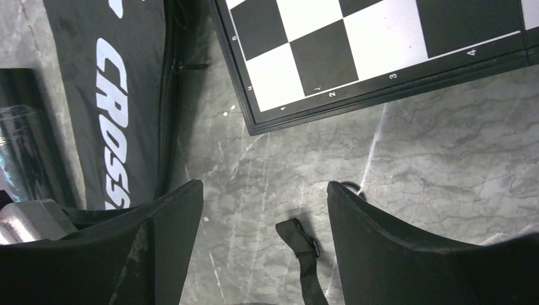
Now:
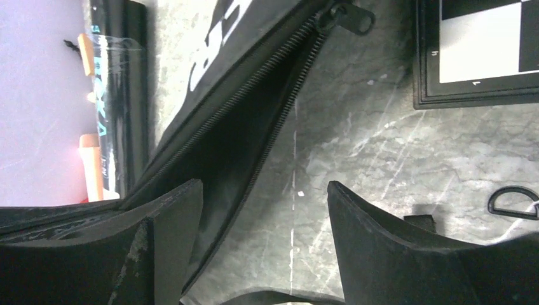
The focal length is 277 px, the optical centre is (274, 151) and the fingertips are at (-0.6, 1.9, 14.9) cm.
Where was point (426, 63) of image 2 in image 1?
[247, 97]
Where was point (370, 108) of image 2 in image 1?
[231, 135]
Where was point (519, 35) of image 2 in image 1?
[296, 67]
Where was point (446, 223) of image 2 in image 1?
[311, 222]
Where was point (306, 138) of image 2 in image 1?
[195, 170]
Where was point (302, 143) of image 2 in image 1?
[193, 175]
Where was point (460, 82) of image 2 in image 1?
[272, 109]
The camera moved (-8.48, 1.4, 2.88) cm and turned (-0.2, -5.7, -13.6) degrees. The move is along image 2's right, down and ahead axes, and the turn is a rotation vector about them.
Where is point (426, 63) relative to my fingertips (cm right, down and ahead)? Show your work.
Same point in image 1: (247, 97)
Lens distortion: small
Without the rotation = (247, 97) rotated by (0.2, 5.7, 13.6) degrees = (288, 95)
Disparity in x = 288 − 426 = -138 px
Pixels from centre = 288 − 274 = 14 px
Depth = (focal length × move right − pixels from centre × move ahead) / disparity = (277 × (-8.48) − 14 × 2.88) / (-138) = (-2348.96 − 40.32) / (-138) = -2389.28 / (-138) = 17.3 cm
Right of the camera = (x − centre x) × depth / focal length = (426 − 274) × 17.3 / 277 = 9.5 cm
Down from the camera = (y − centre y) × depth / focal length = (63 − 151) × 17.3 / 277 = -5.5 cm
Offset = (right, down, depth) − fingertips = (9.5, -5.5, 17.3) − (-0.6, 1.9, 14.9) = (10.1, -7.4, 2.4) cm
Between the fingers? no
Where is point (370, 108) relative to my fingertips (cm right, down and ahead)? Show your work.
Same point in image 1: (231, 135)
Lens distortion: small
Without the rotation = (231, 135) rotated by (0.2, 5.7, 13.6) degrees = (264, 128)
Disparity in x = 264 − 370 = -106 px
Pixels from centre = 264 − 274 = -10 px
Depth = (focal length × move right − pixels from centre × move ahead) / disparity = (277 × (-8.48) − (-10) × 2.88) / (-106) = (-2348.96 − (-28.8)) / (-106) = -2320.16 / (-106) = 21.9 cm
Right of the camera = (x − centre x) × depth / focal length = (370 − 274) × 21.9 / 277 = 7.6 cm
Down from the camera = (y − centre y) × depth / focal length = (108 − 151) × 21.9 / 277 = -3.4 cm
Offset = (right, down, depth) − fingertips = (7.6, -3.4, 21.9) − (-0.6, 1.9, 14.9) = (8.2, -5.3, 7.0) cm
Between the fingers? no
